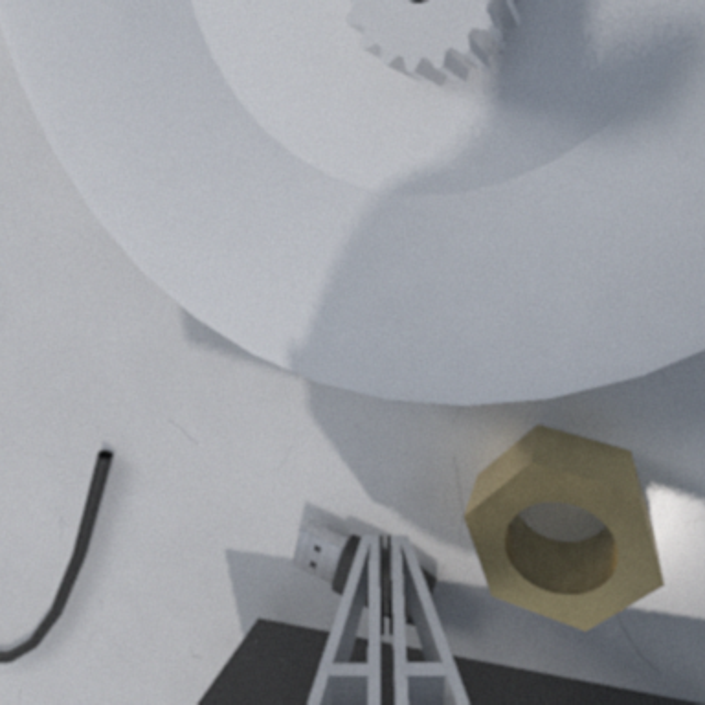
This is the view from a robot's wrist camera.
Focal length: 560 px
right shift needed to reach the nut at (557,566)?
Yes
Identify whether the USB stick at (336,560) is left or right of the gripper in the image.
left
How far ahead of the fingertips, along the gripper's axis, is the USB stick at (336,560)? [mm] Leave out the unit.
8
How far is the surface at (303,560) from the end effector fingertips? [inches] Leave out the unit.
1.2
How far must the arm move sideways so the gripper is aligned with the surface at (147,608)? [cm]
7.5 to the left
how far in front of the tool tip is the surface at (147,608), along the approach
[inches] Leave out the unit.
0.9
